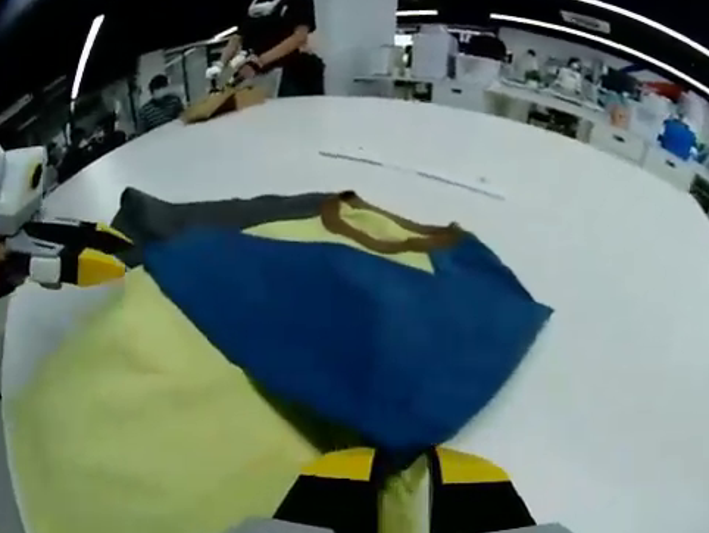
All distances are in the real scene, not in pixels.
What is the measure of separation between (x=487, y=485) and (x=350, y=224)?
0.784 feet

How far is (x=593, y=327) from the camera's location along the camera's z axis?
17.3cm

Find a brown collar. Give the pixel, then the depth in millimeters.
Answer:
(384, 227), 271 millimeters

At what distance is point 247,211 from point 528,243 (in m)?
0.291

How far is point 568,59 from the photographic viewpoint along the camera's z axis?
338.5 centimetres

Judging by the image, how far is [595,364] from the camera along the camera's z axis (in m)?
0.149

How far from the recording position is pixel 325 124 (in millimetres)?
661

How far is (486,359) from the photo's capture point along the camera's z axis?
0.500 ft

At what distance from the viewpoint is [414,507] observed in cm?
9.6

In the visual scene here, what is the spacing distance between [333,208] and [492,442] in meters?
0.249

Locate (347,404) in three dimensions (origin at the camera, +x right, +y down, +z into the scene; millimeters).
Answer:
(-4, 62, 132)

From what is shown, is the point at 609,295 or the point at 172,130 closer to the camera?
the point at 609,295

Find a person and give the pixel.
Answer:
(274,21)

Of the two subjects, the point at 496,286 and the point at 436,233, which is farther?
the point at 436,233

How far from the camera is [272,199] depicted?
350mm

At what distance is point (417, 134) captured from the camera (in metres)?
0.548

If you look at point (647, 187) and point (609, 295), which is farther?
point (647, 187)

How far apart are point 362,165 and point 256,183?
14.7cm

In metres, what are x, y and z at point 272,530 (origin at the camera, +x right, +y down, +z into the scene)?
(-0.022, 0.058, 0.050)
